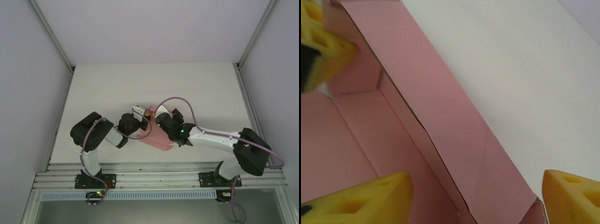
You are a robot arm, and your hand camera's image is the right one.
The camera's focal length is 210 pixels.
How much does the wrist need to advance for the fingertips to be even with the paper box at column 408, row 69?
Roughly 3.8 centimetres.
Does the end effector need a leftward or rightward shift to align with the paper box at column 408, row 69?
Left, no doubt.
